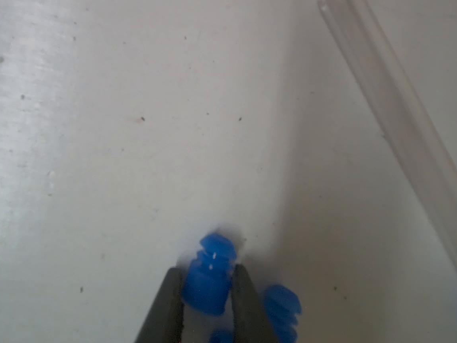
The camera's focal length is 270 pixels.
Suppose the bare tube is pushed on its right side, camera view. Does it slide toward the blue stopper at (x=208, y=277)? yes
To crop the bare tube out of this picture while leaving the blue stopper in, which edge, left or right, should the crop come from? right
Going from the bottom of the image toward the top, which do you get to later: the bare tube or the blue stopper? the bare tube
